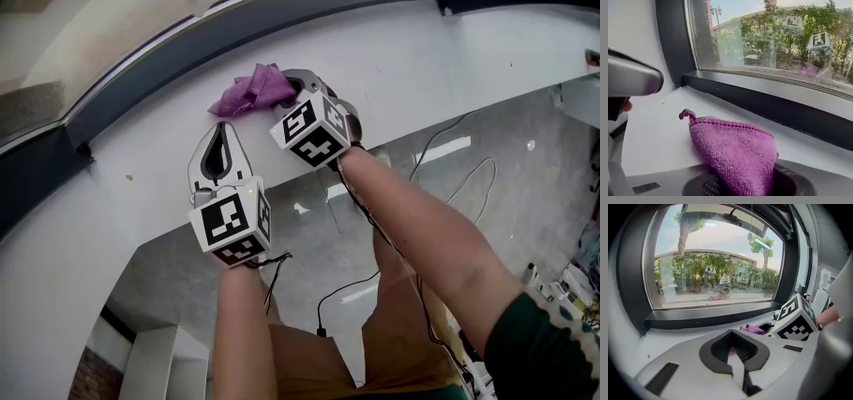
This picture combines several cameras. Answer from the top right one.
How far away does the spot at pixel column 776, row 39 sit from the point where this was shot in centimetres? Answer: 18.3
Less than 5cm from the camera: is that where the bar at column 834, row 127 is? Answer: no
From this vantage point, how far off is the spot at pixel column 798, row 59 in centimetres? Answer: 16.2
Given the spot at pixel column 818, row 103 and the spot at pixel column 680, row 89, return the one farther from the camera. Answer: spot at pixel column 680, row 89
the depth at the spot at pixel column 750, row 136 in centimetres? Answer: 8.5
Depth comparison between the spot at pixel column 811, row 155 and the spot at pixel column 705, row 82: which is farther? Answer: spot at pixel column 705, row 82
